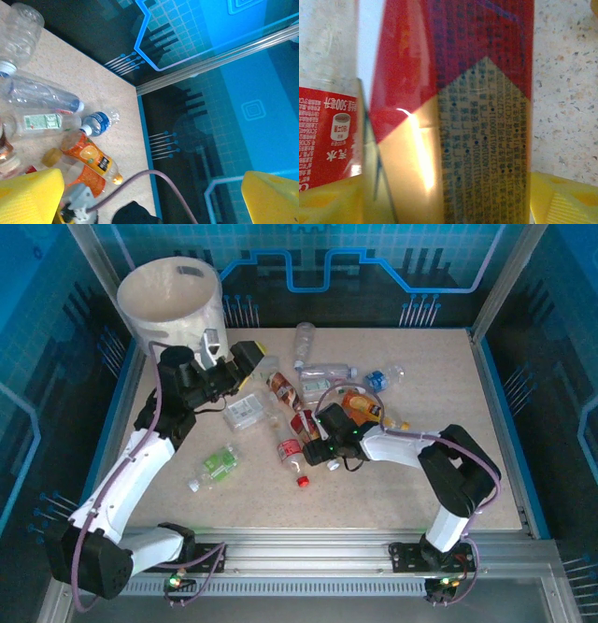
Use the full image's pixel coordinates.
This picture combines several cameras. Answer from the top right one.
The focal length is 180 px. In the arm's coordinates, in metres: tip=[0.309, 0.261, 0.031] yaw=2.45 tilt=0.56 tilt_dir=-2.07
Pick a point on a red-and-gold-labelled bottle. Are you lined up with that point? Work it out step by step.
Red-and-gold-labelled bottle: pixel (453, 117)
Where the gripper would land: (452, 181)
Error right in the image ≈ 0.006 m
Error up in the image ≈ 0.030 m
Image right, in the arm's axes = (cos(yaw), sin(yaw)) = (cos(2.45), sin(2.45)) = (-0.770, 0.638)
Image up, in the arm's axes = (-sin(yaw), cos(yaw)) = (-0.638, -0.770)
Move = error right · image right + error up · image up = 0.006 · (-0.770, 0.638) + 0.030 · (-0.638, -0.770) = (-0.024, -0.019) m
Target = tip + move = (0.309, 0.261) + (-0.024, -0.019) = (0.285, 0.242) m
Distance to move = √((-0.024)² + (-0.019)²) = 0.031 m
Lined up (within 0.02 m)? 0.031 ≥ 0.02, so no
